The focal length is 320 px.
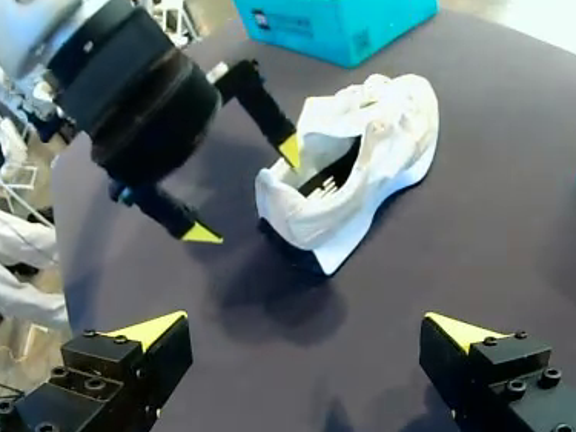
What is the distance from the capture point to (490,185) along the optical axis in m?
0.32

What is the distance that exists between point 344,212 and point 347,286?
80 mm

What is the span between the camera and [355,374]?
269 mm

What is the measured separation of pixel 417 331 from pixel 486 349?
224mm

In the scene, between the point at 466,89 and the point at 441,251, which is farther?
the point at 466,89

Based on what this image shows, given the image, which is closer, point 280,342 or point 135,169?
point 135,169

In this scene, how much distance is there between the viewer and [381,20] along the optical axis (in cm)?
48.6

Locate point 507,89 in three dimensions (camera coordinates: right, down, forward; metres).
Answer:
(0.334, -0.190, 0.383)

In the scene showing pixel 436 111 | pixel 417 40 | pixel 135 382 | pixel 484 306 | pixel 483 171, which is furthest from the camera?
pixel 417 40

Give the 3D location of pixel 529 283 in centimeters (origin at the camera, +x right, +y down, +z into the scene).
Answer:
(23.5, 7.0, 24.8)

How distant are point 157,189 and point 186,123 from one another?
110mm

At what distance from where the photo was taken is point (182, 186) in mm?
492

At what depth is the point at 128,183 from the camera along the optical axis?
0.442ft

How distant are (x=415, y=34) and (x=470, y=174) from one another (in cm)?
36.5

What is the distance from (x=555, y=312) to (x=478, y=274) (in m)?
0.10

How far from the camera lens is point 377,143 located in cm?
28.7

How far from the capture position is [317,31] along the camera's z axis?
509mm

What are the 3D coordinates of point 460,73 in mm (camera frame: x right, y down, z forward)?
(277, -230, 433)

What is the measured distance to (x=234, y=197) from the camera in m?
0.44

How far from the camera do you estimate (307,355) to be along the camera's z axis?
29.4 cm

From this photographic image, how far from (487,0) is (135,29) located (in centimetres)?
313.5

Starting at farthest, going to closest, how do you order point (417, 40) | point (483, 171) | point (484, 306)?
point (417, 40) > point (483, 171) > point (484, 306)
